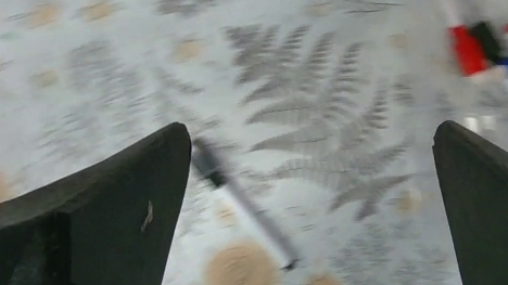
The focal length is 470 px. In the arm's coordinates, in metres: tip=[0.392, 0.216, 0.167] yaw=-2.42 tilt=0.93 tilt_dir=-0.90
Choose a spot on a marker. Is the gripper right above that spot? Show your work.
Marker: pixel (205, 162)
Spot straight below the gripper: (296, 115)
Gap right in the image ~ -0.059 m
Gap up in the image ~ -0.031 m
Image right, in the arm's axes = (cos(yaw), sin(yaw)) = (cos(-2.42), sin(-2.42)) = (-0.751, -0.661)
Image up, in the arm's axes = (-sin(yaw), cos(yaw)) = (0.661, -0.751)
Move = gap right * image right + gap up * image up = -0.059 * (-0.751, -0.661) + (-0.031) * (0.661, -0.751) = (0.024, 0.062) m
New position = tip + move = (0.392, 0.216) + (0.024, 0.062) = (0.416, 0.278) m
Distance to move = sqrt(0.024**2 + 0.062**2) = 0.066 m
Lined up (within 0.02 m)? 0.066 >= 0.02, so no
